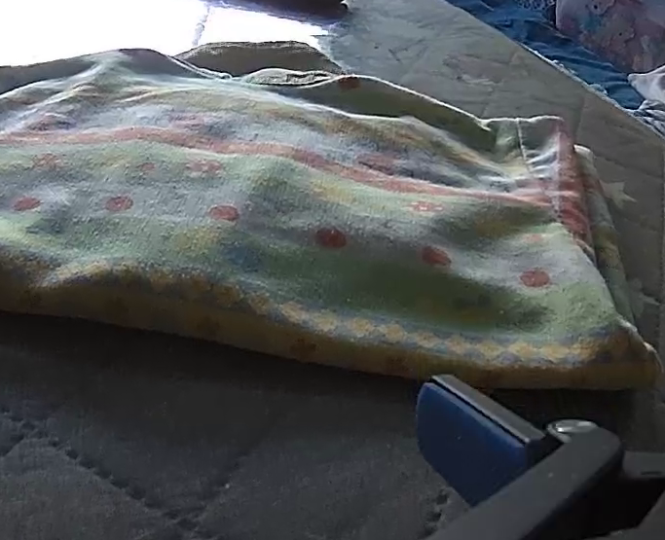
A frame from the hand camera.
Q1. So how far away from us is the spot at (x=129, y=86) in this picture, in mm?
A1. 304

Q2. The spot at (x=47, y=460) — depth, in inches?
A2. 6.9

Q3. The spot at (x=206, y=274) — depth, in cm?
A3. 21.0

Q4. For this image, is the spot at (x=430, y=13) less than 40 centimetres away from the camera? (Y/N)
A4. N

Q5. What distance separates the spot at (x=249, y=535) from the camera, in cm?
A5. 16.6

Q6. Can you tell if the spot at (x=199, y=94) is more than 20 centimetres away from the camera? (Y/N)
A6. Y

